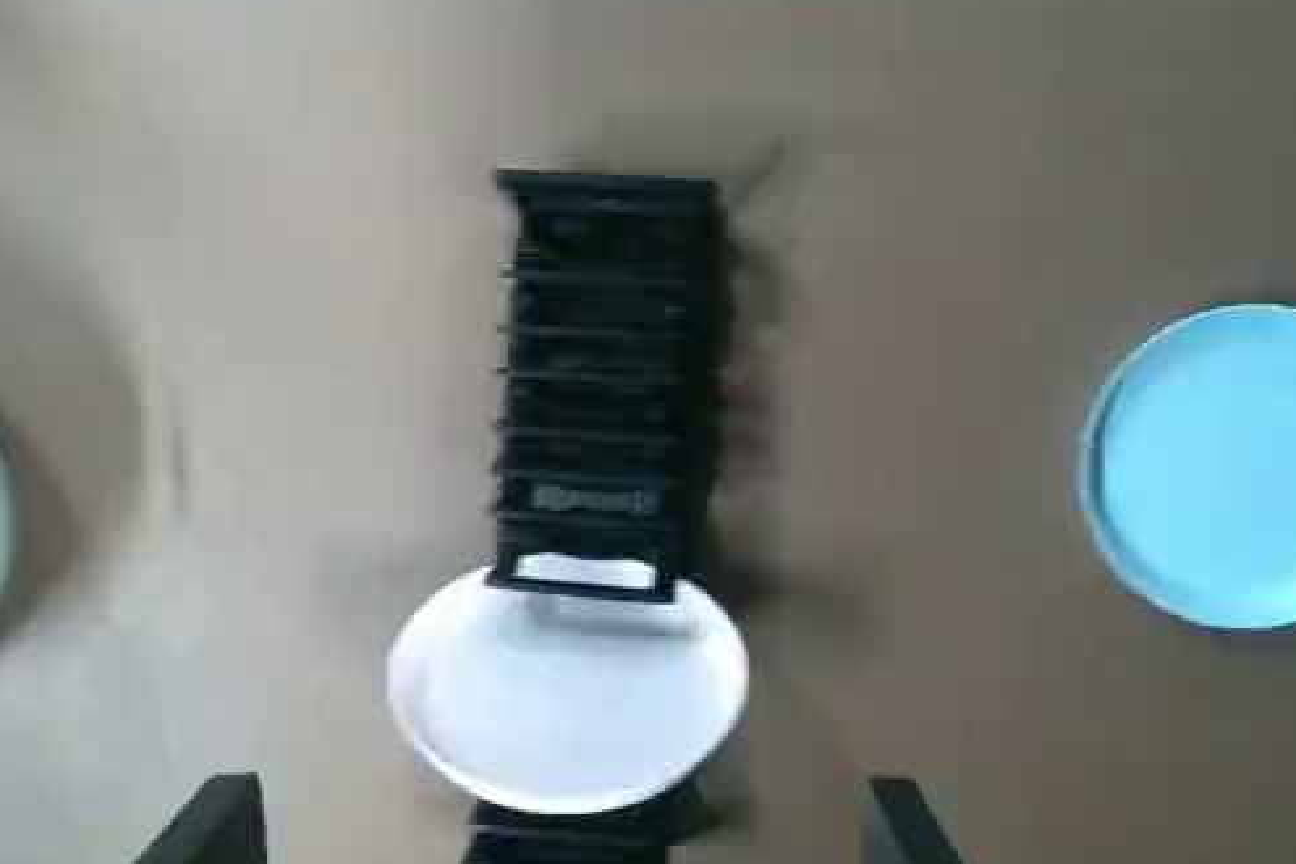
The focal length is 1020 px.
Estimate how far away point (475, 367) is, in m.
0.620
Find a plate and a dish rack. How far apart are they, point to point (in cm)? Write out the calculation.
Plate: pixel (1250, 467), depth ~ 58.4 cm
Dish rack: pixel (606, 325), depth ~ 57.6 cm
Gap across the image ~ 38.2 cm
Depth gap = 58.4 - 57.6 = 0.8 cm
Distance = sqrt(gap across the image**2 + depth gap**2) = sqrt(38.2**2 + 0.8**2) = 38.2 cm
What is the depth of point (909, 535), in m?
0.606
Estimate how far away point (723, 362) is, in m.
0.608
